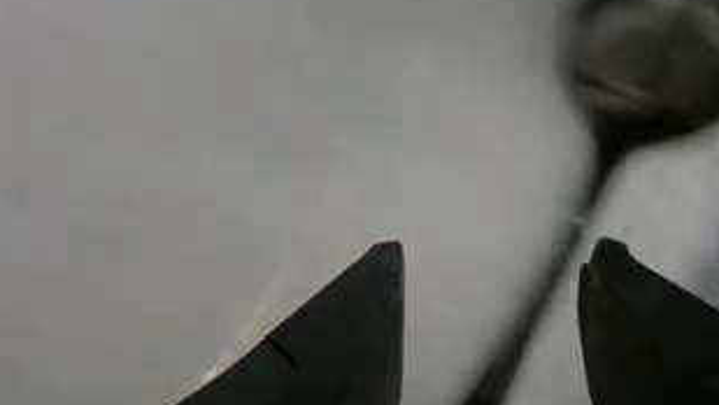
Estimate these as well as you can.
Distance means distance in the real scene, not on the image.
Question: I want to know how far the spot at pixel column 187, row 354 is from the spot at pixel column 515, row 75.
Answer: 118 mm

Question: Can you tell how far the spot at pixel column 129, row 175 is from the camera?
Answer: 184 mm

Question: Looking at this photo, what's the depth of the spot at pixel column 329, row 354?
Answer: 72 mm

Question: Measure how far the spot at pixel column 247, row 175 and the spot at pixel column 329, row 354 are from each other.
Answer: 105 mm

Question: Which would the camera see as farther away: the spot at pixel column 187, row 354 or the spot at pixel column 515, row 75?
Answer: the spot at pixel column 187, row 354

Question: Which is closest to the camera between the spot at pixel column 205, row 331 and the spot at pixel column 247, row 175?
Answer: the spot at pixel column 247, row 175

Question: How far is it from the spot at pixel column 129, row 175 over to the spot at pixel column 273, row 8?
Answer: 58 mm

